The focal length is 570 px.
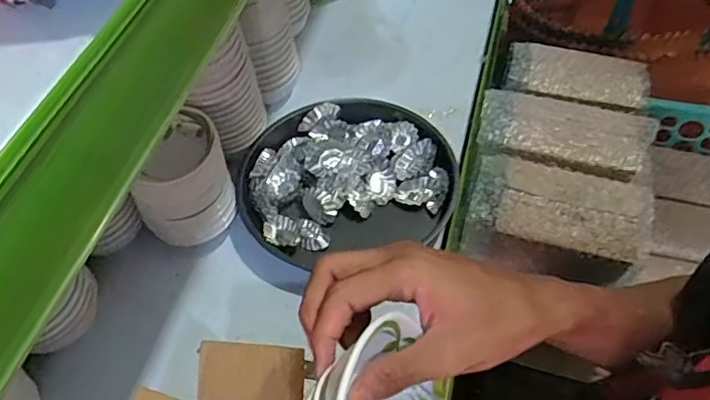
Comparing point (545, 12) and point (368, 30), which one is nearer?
point (368, 30)

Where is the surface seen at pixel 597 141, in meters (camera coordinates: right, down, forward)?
(0.247, -0.060, 0.580)

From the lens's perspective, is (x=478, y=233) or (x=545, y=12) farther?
(x=545, y=12)

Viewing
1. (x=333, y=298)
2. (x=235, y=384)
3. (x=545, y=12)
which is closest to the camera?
(x=333, y=298)

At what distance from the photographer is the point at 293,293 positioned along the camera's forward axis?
527 mm

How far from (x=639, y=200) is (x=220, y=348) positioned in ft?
1.324

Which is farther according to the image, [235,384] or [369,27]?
[369,27]

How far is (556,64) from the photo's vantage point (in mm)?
676

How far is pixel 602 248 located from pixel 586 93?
0.718 ft

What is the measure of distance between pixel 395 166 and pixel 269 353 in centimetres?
27.0

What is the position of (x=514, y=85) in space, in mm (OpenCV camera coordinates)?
(188, -135, 669)

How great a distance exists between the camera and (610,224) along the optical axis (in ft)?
1.714

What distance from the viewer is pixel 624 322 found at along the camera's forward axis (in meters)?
0.347

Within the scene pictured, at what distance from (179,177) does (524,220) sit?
31.9 cm

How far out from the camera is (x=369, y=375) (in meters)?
0.280

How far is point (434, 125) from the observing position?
61.3 cm

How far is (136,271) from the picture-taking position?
0.537 m

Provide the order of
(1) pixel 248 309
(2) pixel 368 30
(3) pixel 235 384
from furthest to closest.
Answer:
(2) pixel 368 30 → (1) pixel 248 309 → (3) pixel 235 384

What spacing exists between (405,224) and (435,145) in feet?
0.292

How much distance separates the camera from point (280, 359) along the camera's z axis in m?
0.386

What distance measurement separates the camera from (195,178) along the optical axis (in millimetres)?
509

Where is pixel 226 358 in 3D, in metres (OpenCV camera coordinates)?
(-0.089, 0.109, 0.391)

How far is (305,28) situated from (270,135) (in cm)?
18.9
